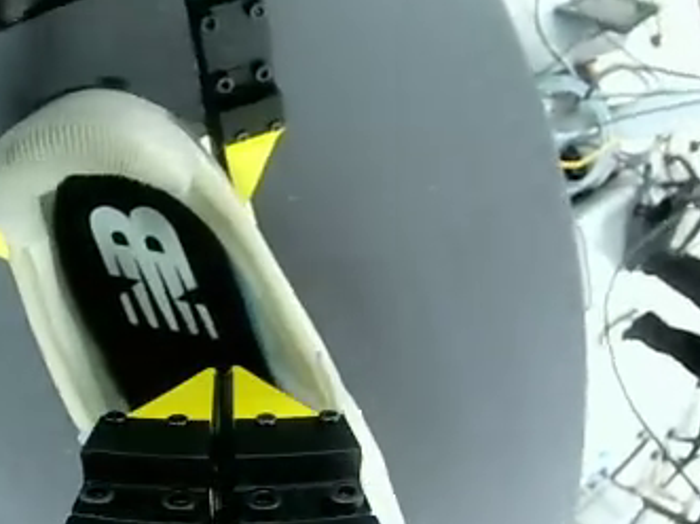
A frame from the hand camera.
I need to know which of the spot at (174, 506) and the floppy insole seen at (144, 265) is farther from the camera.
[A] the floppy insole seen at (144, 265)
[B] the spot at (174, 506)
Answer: [A] the floppy insole seen at (144, 265)
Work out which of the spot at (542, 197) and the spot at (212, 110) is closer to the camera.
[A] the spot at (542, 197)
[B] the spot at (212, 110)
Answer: [B] the spot at (212, 110)
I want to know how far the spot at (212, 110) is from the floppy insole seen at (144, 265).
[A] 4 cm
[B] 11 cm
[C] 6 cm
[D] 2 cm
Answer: [C] 6 cm
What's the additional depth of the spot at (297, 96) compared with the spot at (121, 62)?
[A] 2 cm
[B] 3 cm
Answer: [B] 3 cm
